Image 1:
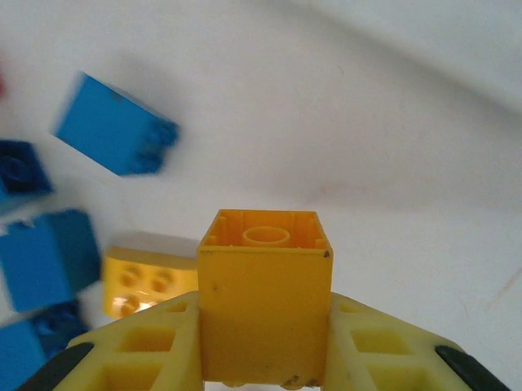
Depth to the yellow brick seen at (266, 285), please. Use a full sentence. The yellow brick seen at (266, 285) has a depth from the camera of 7.4 centimetres.
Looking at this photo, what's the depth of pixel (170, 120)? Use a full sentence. Pixel (170, 120) appears at a camera distance of 16.8 centimetres.
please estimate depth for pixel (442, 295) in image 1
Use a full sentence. Along the camera's viewing axis, pixel (442, 295) in image 1 is 16.4 centimetres out.
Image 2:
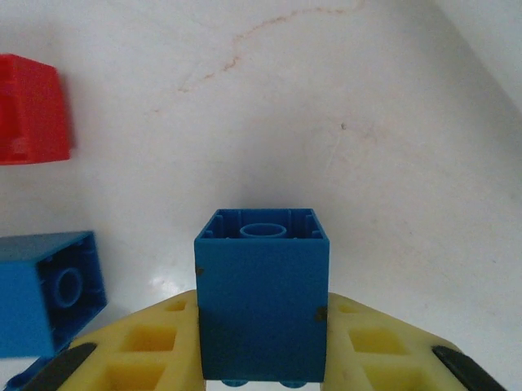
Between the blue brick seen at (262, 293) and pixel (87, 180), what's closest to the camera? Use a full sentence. Of the blue brick seen at (262, 293) and pixel (87, 180), the lower depth value goes to the blue brick seen at (262, 293).
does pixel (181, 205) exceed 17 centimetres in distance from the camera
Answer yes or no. no
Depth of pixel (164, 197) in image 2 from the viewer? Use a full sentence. Pixel (164, 197) in image 2 lies at roughly 11.8 centimetres from the camera.
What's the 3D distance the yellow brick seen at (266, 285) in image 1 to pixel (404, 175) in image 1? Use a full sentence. The estimated distance from pixel (404, 175) in image 1 to the yellow brick seen at (266, 285) in image 1 is 11.6 centimetres.
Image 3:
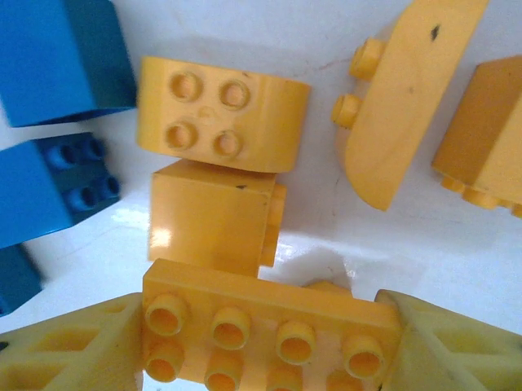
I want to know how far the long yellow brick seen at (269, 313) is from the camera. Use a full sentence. The long yellow brick seen at (269, 313) appears at a camera distance of 8.0 centimetres.
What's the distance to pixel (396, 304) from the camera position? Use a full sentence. The scene depth at pixel (396, 304) is 8.3 centimetres.
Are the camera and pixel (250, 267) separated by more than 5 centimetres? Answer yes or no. yes
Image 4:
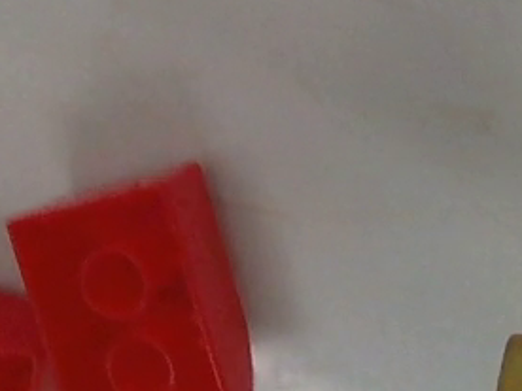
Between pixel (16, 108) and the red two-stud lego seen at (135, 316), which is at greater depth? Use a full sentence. Comparing how far pixel (16, 108) and the red two-stud lego seen at (135, 316) are from the camera, the farther is pixel (16, 108).
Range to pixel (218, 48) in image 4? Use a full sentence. Pixel (218, 48) in image 4 is at a depth of 13.9 centimetres.
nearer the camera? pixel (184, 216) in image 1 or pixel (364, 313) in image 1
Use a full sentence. Of pixel (184, 216) in image 1 and pixel (364, 313) in image 1, nearest the camera position is pixel (364, 313) in image 1.
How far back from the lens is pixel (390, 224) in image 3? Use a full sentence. Pixel (390, 224) in image 3 has a depth from the camera of 12.7 centimetres.
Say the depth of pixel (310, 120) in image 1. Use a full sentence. Measured from the camera, pixel (310, 120) in image 1 is 16.2 centimetres away.
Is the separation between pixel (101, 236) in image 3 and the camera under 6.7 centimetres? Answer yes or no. no
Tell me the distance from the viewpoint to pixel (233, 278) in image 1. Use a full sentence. Pixel (233, 278) in image 1 has a depth from the camera of 7.4 centimetres.
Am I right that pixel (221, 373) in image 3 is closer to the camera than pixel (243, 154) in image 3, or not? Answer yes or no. yes
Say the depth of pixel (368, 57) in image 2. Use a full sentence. Pixel (368, 57) in image 2 is at a depth of 10.5 centimetres.
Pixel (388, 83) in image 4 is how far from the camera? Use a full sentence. The range from the camera to pixel (388, 83) in image 4 is 13.4 centimetres.
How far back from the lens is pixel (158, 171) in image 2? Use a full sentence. The z-distance from the camera to pixel (158, 171) in image 2 is 11.7 centimetres.
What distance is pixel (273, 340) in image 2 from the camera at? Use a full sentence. In camera coordinates, pixel (273, 340) in image 2 has a depth of 7.5 centimetres.
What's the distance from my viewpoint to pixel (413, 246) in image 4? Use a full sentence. The distance from the camera to pixel (413, 246) in image 4 is 14.0 centimetres.
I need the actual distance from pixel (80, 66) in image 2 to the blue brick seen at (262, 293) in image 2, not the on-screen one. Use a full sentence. Measured in 3D, the distance from pixel (80, 66) in image 2 to the blue brick seen at (262, 293) in image 2 is 10.0 centimetres.
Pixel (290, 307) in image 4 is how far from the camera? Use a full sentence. The camera is separated from pixel (290, 307) in image 4 by 14.8 centimetres.
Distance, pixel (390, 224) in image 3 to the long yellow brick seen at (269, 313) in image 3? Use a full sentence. The vector from pixel (390, 224) in image 3 to the long yellow brick seen at (269, 313) in image 3 has a length of 7.1 centimetres.
